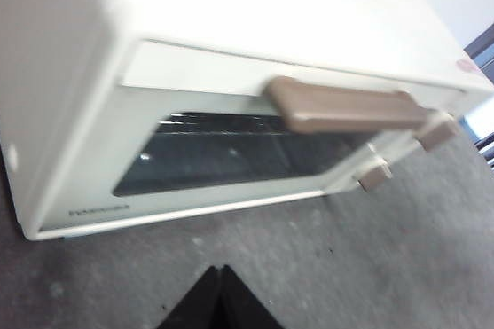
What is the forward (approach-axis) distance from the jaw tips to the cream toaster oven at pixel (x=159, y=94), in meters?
0.071 meters
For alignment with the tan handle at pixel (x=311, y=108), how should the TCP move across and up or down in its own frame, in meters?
0.042 meters right, 0.035 meters up
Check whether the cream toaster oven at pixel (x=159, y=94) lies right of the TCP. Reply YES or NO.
NO
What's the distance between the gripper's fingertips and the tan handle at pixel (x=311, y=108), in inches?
4.1 inches
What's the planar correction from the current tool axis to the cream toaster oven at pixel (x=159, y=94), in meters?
0.027 meters left, 0.045 meters up
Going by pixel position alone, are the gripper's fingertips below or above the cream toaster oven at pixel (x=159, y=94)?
below
